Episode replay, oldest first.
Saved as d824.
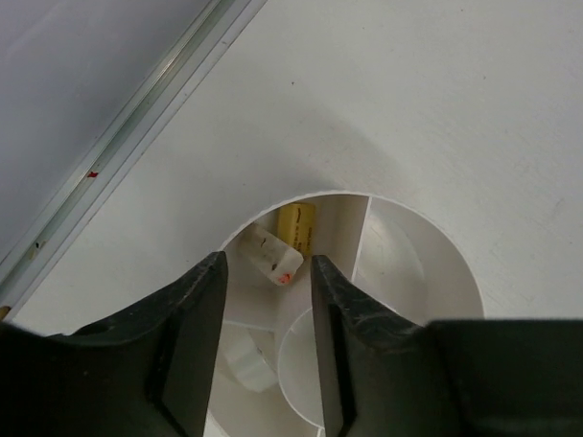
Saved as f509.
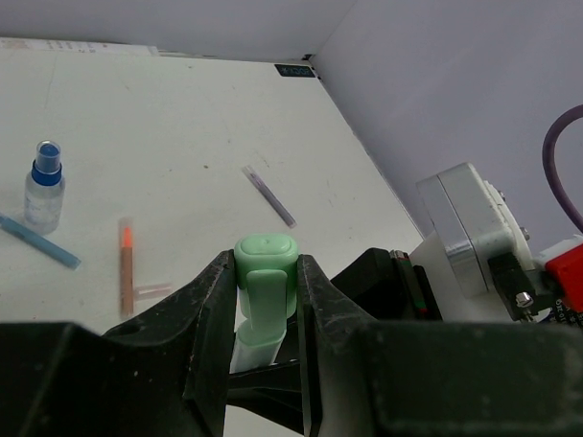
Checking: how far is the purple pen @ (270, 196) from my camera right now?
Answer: 583mm or so.
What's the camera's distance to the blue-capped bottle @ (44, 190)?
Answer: The blue-capped bottle @ (44, 190) sits about 326mm away.
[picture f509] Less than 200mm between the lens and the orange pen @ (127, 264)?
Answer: nope
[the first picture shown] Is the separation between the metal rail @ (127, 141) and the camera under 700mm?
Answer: yep
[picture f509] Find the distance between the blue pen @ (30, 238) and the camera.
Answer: It's roughly 371mm from the lens.
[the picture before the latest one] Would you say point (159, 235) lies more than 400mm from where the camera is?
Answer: nope
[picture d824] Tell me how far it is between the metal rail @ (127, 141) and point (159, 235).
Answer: They're about 77mm apart.
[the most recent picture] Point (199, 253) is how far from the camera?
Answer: 476mm or so.
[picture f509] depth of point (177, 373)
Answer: Close to 62mm.
